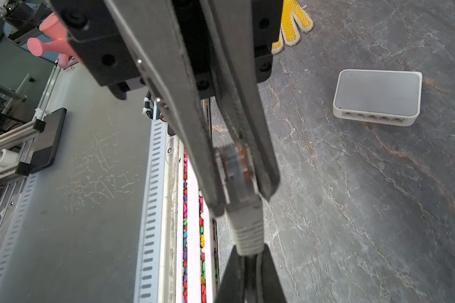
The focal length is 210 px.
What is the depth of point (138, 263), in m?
0.342
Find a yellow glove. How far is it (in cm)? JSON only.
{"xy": [292, 19], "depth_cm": 43.3}
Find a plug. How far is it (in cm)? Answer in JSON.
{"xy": [236, 166], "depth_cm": 7.2}
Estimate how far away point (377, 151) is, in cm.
28.7
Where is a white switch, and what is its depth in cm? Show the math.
Position in the image: (377, 94)
Endpoints: (375, 123), (379, 70)
Span in the image = √((379 - 375)² + (123 - 70)²) = 53 px
Physical span ≈ 7.2 cm
Distance = focal length · physical span / span in the image = 210 · 7.2 / 53 = 28.5 cm
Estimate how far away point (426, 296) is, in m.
0.216
